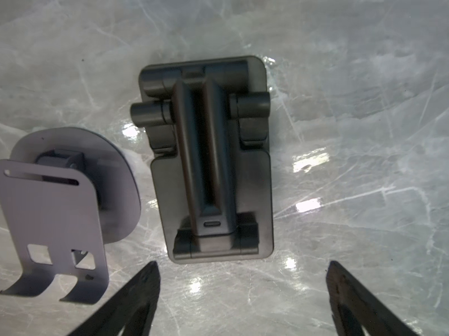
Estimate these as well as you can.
The forward distance from the fingertips along the tool axis to the folded black phone stand at (210, 157) is 3.0 cm.
Per the wrist feed, pointing the jaws at the folded black phone stand at (210, 157) needs a move up.
The lateral move that lines the hand up with the folded black phone stand at (210, 157) is 1.9 cm to the left.
